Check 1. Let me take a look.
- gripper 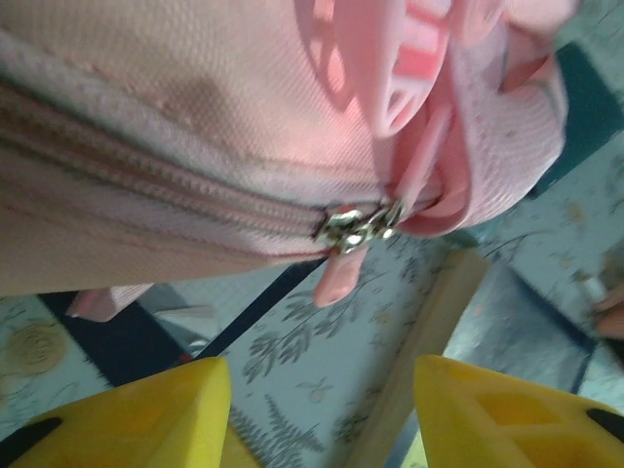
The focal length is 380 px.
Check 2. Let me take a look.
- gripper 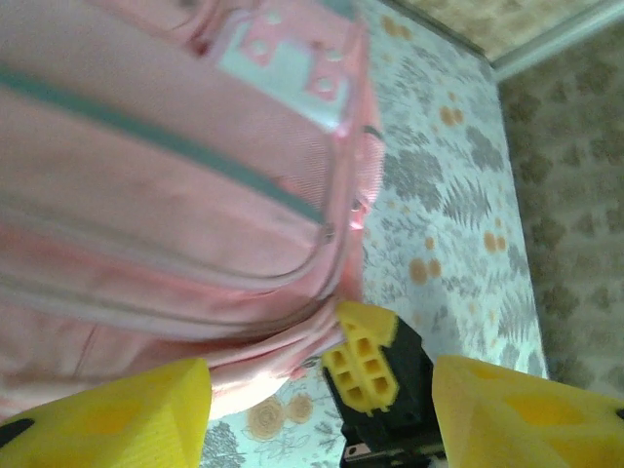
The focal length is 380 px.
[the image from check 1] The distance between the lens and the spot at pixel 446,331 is 22 cm.
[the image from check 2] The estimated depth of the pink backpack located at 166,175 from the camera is 21 cm.
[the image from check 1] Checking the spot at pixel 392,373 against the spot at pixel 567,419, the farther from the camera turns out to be the spot at pixel 392,373.
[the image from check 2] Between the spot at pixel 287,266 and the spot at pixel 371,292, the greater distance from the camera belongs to the spot at pixel 371,292.
